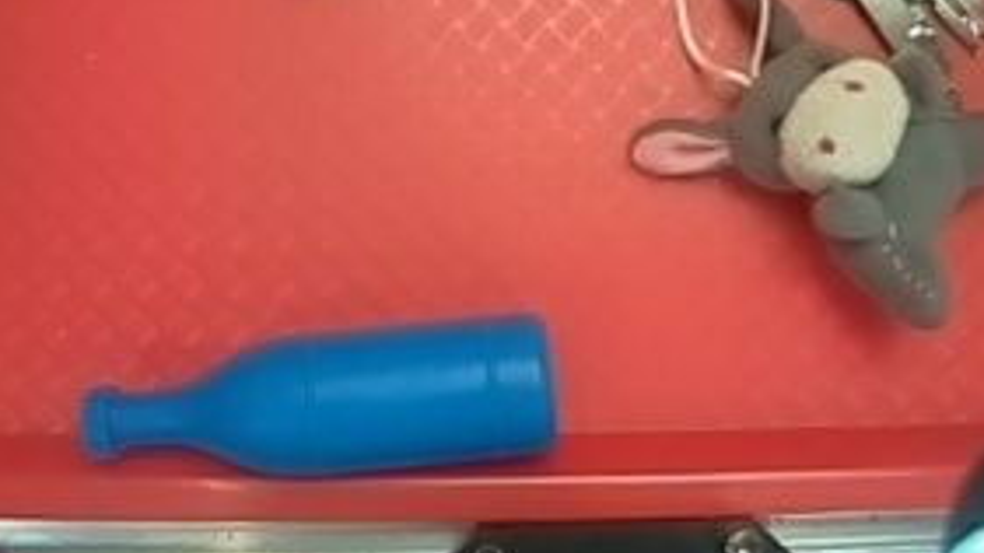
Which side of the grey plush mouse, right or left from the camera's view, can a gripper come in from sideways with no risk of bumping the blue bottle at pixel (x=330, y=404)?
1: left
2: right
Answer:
2
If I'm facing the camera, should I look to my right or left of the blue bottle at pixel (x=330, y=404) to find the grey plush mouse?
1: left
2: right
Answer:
1
